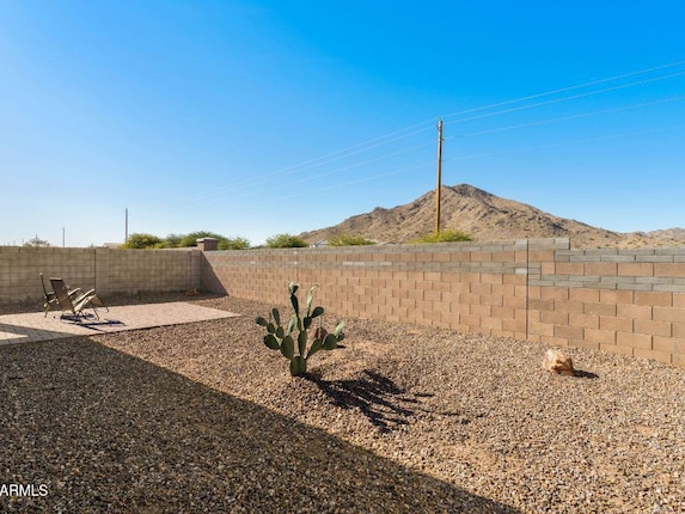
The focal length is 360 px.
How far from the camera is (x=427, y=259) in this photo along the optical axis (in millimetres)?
8769

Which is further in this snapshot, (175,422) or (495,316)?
(495,316)

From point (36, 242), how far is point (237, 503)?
138 feet

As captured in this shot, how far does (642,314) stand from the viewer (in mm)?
5739

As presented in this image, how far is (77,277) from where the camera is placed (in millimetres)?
13475

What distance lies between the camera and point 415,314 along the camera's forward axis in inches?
353

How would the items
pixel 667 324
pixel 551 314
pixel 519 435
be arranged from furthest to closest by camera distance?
pixel 551 314, pixel 667 324, pixel 519 435

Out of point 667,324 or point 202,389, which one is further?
point 667,324

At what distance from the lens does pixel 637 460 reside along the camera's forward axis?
2.99 metres

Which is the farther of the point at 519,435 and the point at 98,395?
the point at 98,395

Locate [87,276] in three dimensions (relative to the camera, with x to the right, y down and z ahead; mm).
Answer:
(-9657, 750, 13686)

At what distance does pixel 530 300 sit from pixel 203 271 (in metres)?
13.7

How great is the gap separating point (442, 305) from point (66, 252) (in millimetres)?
13371

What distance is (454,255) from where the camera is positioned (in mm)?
8278

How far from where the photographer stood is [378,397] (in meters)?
4.45

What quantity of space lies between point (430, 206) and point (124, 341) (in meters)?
53.8

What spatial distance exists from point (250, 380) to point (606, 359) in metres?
5.56

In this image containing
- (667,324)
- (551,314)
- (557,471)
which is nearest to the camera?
(557,471)

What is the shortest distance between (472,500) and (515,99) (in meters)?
21.2

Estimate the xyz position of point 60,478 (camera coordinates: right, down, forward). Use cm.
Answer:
(-198, 155, 253)

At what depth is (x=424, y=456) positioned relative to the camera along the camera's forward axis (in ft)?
10.4

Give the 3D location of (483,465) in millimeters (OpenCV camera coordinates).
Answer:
(1168, 1728, 2994)

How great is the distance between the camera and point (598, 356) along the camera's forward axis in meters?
5.93
